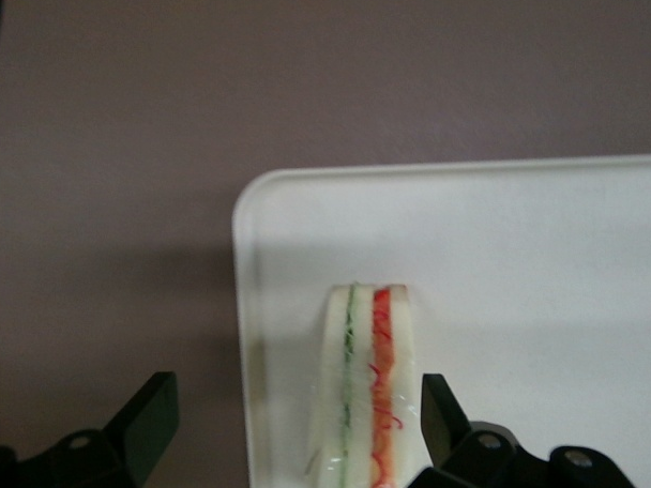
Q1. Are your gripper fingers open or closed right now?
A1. My gripper fingers are open.

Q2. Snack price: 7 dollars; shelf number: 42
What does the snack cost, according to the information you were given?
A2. 7 dollars

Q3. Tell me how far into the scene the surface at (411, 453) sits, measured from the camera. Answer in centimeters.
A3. 21.9cm

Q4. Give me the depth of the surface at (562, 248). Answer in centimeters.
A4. 26.0cm

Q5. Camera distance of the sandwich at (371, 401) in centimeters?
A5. 21.9cm

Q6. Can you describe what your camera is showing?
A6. A layered sandwich lies on a white tray on a brownish surface, with my two dark gripper fingers at the bottom of the view.

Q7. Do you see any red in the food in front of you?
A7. Yes, a red layer.

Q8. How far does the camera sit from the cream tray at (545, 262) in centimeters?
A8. 26.2cm

